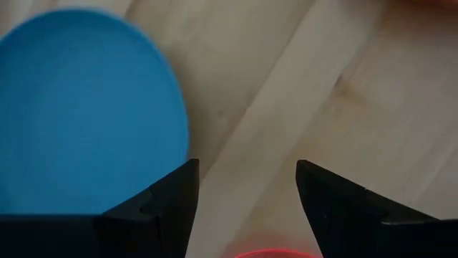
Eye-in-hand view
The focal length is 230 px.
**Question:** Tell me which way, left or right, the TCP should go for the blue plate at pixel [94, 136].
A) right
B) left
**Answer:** B) left

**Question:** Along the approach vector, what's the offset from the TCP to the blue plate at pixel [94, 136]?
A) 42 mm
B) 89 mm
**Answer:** B) 89 mm

